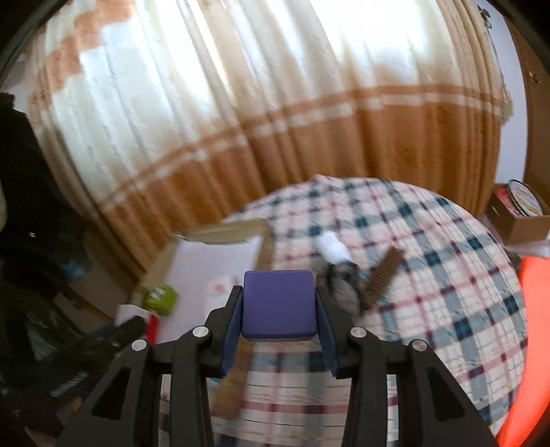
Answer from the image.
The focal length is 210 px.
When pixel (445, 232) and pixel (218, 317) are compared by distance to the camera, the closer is pixel (218, 317).
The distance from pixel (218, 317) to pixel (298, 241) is 10.4 inches.
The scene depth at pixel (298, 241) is 13.6 inches.
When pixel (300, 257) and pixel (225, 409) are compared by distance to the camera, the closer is pixel (225, 409).
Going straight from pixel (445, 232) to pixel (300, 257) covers 8.9 inches.
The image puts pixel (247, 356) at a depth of 8.1 inches.
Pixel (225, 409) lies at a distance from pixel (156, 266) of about 10.5 inches.
